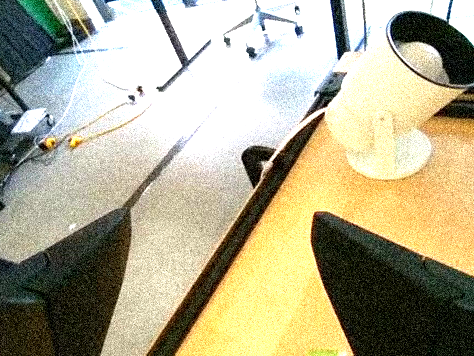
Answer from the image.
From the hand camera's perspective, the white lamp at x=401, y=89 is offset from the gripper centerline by 3 millimeters up.
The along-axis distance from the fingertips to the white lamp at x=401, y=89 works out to 273 millimeters.
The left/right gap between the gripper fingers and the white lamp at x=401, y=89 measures 213 millimeters right.
